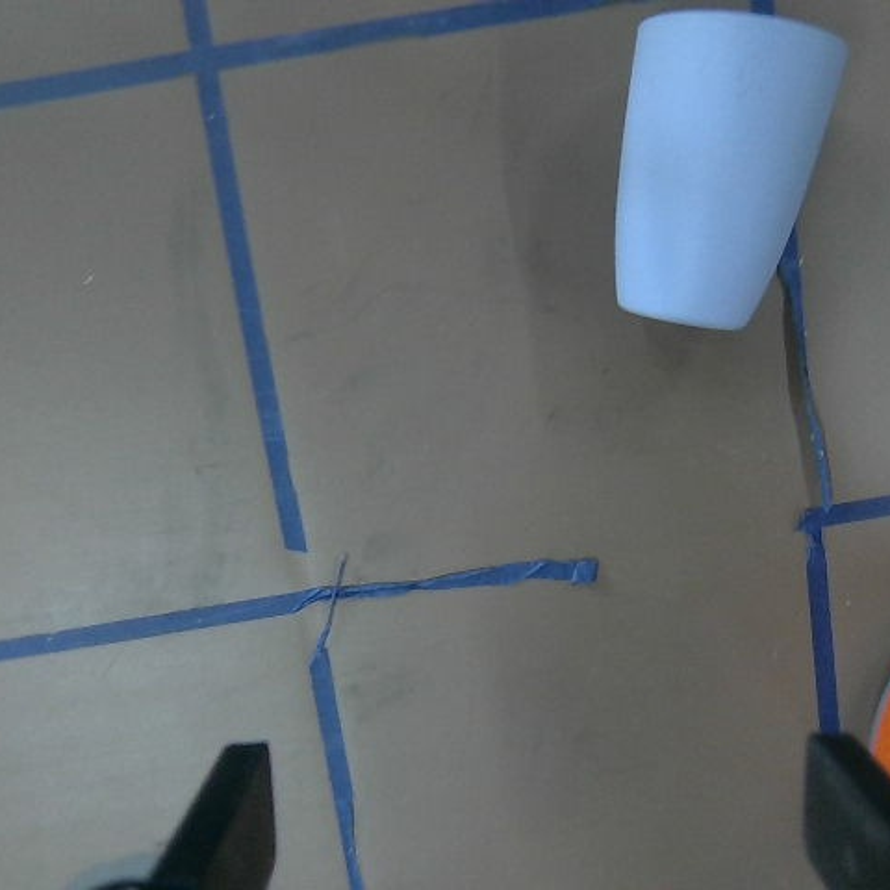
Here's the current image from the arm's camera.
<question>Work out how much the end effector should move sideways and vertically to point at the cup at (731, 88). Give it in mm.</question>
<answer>79 right, 169 up</answer>
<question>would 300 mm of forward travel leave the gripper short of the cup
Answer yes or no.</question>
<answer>No</answer>
